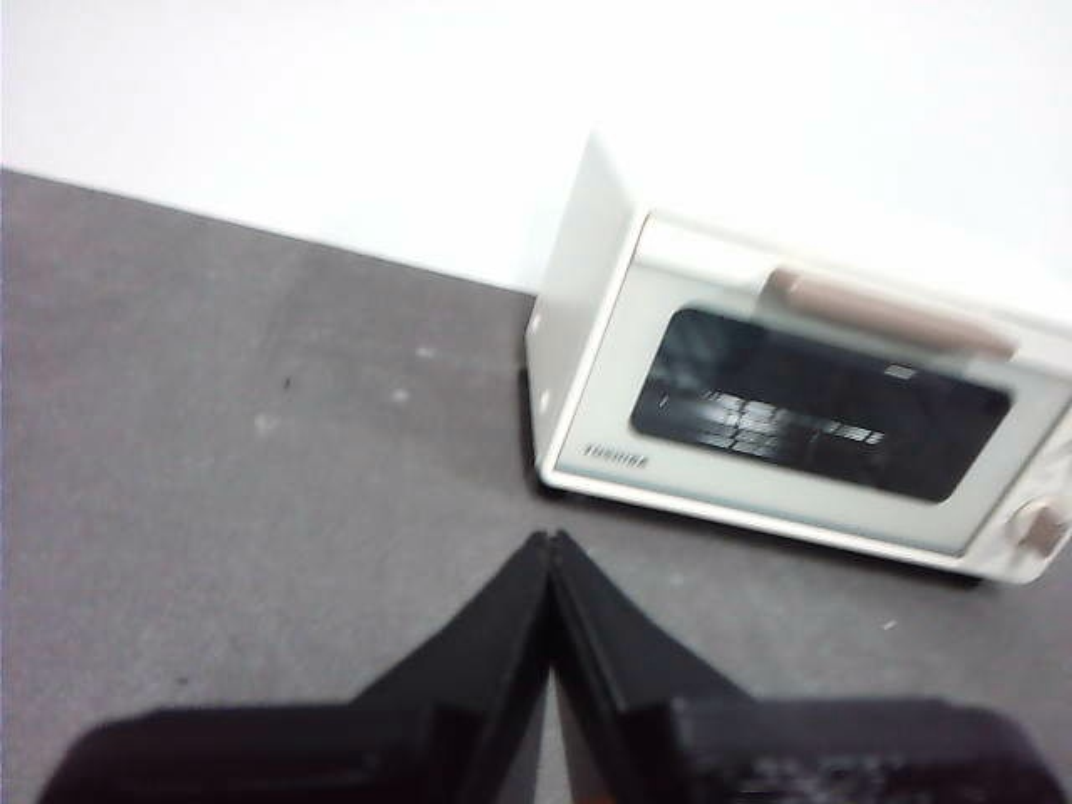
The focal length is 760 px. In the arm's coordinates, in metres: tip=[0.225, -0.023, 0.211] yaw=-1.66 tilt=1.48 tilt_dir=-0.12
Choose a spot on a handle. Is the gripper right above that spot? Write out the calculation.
Handle: pixel (828, 300)
Spot straight below the gripper: below the image
Offset right in the image ≈ 0.144 m
Offset up in the image ≈ 0.263 m
Image right, in the arm's axes = (cos(yaw), sin(yaw)) = (cos(-1.66), sin(-1.66)) = (-0.089, -0.996)
Image up, in the arm's axes = (-sin(yaw), cos(yaw)) = (0.996, -0.089)
Move = offset right × image right + offset up × image up = 0.144 × (-0.089, -0.996) + 0.263 × (0.996, -0.089) = (0.249, -0.167) m
Target = tip + move = (0.225, -0.023) + (0.249, -0.167) = (0.474, -0.190) m
Length of the move = √(0.249² + (-0.167)²) = 0.300 m
Lined up (within 0.02 m)? 0.300 ≥ 0.02, so no
